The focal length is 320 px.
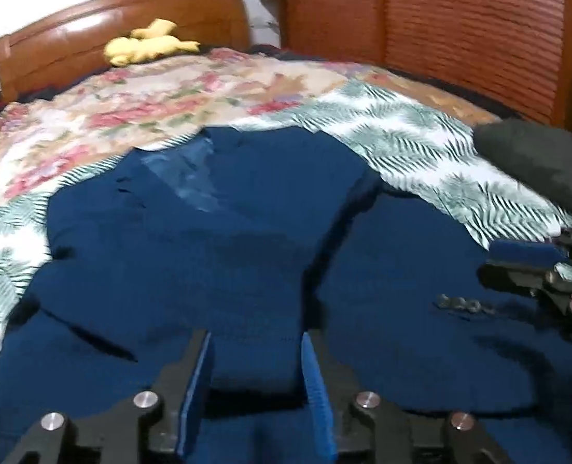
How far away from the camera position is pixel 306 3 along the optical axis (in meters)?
1.258

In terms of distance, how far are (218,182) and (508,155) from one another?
16.98 inches

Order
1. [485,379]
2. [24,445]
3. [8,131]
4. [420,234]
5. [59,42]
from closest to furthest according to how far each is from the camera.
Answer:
[24,445] < [485,379] < [420,234] < [8,131] < [59,42]

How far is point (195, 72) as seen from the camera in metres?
1.187

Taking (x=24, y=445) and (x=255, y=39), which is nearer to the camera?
(x=24, y=445)

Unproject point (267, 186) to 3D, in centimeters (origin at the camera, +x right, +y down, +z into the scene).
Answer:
(-2.3, -5.7, 39.0)

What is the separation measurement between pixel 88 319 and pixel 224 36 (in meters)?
1.867

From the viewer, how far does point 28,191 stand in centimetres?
45.6

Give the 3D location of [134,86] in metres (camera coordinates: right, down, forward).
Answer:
(-0.605, -0.614, 1.108)

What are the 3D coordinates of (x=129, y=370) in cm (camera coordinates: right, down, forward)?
(-10.4, 9.3, 18.1)

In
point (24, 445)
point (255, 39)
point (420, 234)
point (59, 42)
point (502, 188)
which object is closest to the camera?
point (24, 445)

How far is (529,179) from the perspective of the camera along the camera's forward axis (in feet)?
1.217

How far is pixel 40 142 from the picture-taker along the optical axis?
0.713 metres

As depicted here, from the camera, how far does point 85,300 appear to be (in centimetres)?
21.5

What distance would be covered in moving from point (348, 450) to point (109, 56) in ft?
5.618

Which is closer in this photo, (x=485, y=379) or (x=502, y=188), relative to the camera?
(x=485, y=379)

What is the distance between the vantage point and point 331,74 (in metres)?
0.788

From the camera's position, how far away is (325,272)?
26.3 centimetres

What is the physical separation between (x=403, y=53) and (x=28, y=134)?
4.359ft

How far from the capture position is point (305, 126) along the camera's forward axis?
588 mm

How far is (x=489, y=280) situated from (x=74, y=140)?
0.863m

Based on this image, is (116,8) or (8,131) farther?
(116,8)

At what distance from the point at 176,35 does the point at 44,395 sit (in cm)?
182.4
